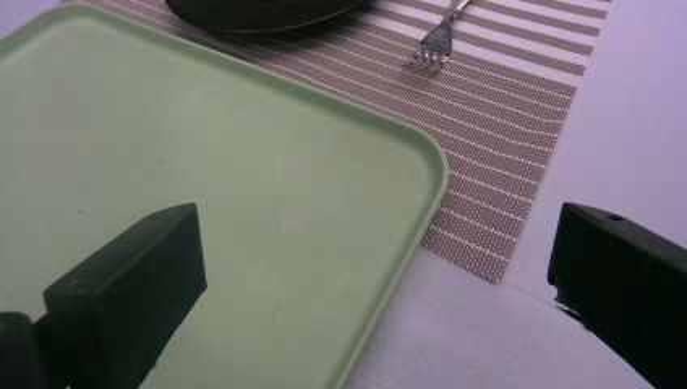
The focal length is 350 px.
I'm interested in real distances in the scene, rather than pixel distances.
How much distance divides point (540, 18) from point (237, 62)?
0.23 m

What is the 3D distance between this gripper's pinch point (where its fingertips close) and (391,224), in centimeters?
8.0

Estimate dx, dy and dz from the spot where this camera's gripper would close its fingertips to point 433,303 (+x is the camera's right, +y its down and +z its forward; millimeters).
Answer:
(35, 47, 59)

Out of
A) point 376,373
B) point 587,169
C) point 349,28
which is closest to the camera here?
point 376,373

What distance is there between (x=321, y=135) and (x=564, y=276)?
16.4 cm

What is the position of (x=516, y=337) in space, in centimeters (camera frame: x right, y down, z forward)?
(8.0, 6.6, 16.1)

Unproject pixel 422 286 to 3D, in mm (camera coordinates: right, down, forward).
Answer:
(40, 46, 176)

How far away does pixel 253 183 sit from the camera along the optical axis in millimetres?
211

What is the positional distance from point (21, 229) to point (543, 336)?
0.963 feet

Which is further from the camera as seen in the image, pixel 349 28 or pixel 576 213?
pixel 349 28

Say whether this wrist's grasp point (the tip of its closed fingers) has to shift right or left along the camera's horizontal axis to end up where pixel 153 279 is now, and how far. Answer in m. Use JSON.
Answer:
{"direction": "left", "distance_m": 0.046}

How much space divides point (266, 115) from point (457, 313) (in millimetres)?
167

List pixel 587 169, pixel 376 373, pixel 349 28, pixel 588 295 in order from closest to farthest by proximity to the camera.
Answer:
1. pixel 588 295
2. pixel 376 373
3. pixel 587 169
4. pixel 349 28

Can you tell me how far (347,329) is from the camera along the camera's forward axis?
166mm

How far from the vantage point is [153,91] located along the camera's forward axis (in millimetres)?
261

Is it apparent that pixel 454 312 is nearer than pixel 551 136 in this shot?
Yes

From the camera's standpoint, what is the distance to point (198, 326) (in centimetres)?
17.2

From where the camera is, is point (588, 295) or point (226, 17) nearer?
point (588, 295)

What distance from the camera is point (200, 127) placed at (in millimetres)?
238

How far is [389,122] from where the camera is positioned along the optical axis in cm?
21.2

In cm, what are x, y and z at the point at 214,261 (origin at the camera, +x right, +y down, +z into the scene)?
(-6.9, 3.6, 18.9)

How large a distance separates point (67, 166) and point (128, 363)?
230 millimetres

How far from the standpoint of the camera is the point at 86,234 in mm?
205

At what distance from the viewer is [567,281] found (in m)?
0.09

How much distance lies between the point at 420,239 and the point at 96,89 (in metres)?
0.27

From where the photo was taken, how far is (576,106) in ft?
0.73

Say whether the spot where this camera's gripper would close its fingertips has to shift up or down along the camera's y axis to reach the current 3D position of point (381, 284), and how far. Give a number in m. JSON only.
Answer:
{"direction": "down", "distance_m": 0.038}
